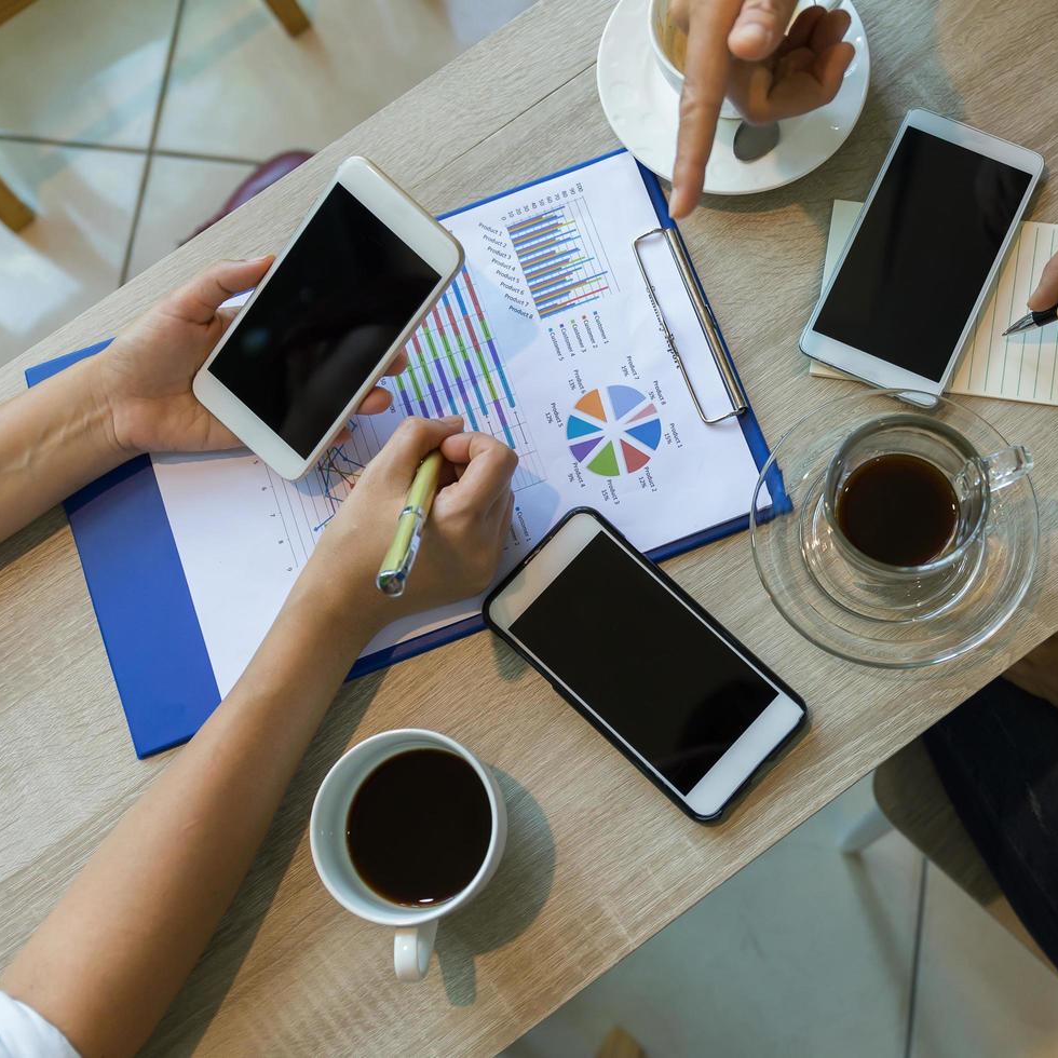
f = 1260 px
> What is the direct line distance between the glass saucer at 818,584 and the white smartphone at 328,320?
26.7 centimetres
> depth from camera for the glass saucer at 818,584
60.8 centimetres
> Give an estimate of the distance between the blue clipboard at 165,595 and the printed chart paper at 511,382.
19.9 centimetres
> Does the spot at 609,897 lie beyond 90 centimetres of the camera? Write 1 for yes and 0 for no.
0
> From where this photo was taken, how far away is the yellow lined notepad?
62.5 centimetres
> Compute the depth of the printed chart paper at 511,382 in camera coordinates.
63.6 centimetres
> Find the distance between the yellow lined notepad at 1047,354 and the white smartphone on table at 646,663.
25.0 centimetres
